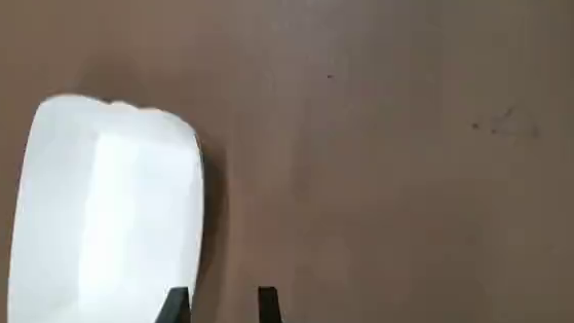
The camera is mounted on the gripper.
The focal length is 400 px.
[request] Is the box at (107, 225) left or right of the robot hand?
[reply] left
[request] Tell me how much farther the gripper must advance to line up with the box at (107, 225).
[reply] Approximately 9.8 cm.
